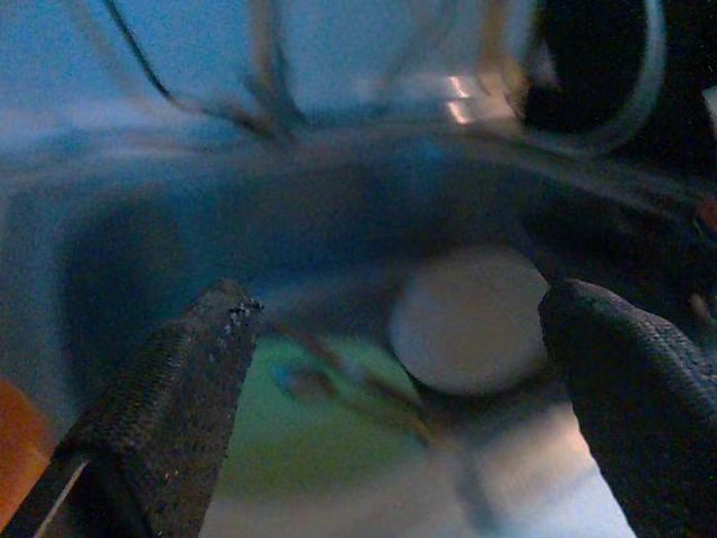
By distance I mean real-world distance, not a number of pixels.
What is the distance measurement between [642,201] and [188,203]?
0.45 meters

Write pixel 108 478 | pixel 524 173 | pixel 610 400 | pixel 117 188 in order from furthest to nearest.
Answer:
pixel 524 173
pixel 117 188
pixel 610 400
pixel 108 478

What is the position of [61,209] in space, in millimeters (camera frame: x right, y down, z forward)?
(-248, -52, 365)

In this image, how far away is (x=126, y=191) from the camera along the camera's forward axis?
15.69 inches

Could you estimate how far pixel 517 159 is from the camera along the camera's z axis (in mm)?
536

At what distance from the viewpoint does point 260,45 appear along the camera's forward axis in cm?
47.8

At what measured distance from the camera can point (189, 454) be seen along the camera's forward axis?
6.7 cm

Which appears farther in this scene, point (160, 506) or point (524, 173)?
point (524, 173)

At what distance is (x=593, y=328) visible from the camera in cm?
8.3

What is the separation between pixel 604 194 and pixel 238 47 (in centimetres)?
41.5

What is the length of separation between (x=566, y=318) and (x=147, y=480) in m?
0.08

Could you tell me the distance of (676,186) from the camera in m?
0.46

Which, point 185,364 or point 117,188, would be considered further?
point 117,188

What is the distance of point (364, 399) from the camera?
0.44 m

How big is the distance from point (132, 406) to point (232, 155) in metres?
0.45

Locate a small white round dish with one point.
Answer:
[471, 319]

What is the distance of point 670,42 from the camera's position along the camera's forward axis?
0.44 m

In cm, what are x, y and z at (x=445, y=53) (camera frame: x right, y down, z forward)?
(11.6, -30.9, 62.8)
